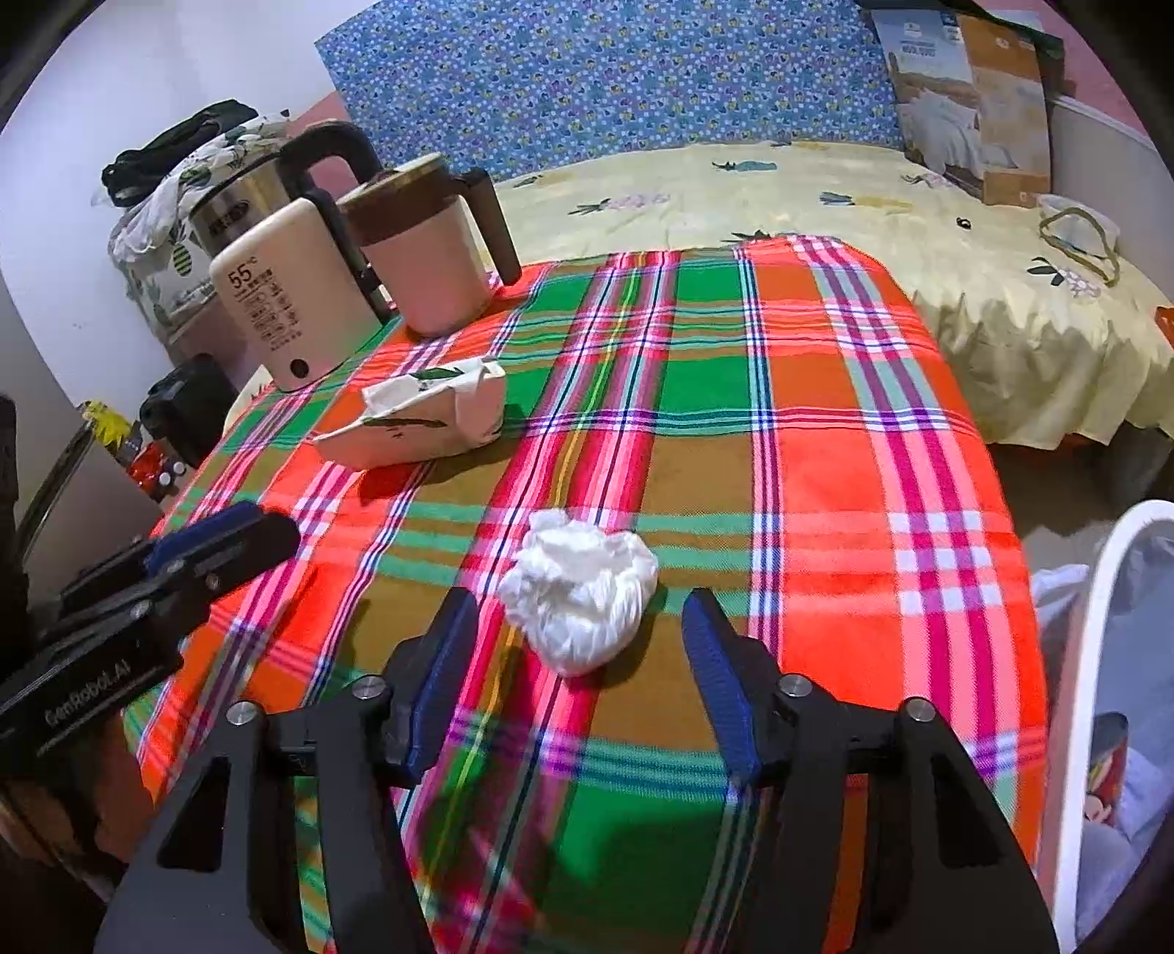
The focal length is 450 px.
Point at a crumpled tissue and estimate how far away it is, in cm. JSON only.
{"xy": [581, 591], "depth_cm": 11.5}
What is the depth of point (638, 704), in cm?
12.0
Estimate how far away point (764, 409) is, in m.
0.18
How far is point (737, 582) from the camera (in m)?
0.14
